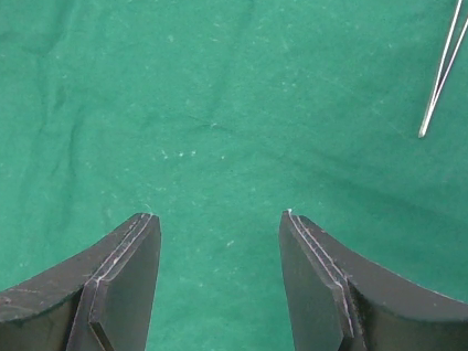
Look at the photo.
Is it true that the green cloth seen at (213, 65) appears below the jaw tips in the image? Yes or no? No
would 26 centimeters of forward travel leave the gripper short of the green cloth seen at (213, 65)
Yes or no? No
